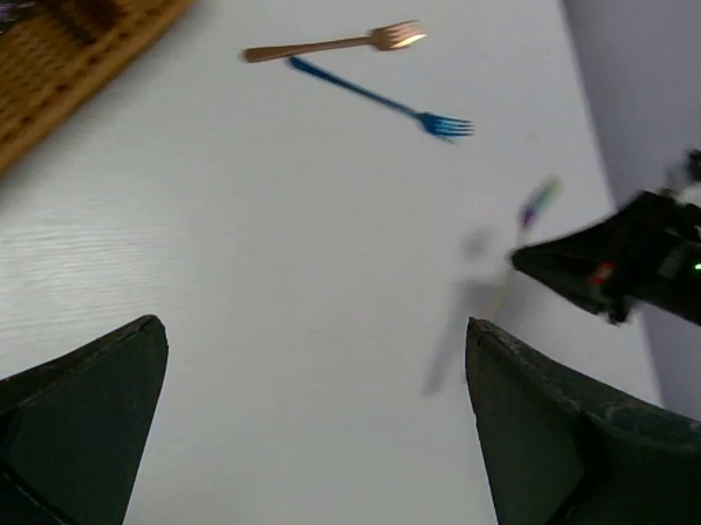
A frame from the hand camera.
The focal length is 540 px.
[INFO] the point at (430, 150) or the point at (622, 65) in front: the point at (430, 150)
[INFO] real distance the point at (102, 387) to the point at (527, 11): 31.2in
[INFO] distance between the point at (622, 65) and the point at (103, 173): 30.4in
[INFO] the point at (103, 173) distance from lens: 13.7in
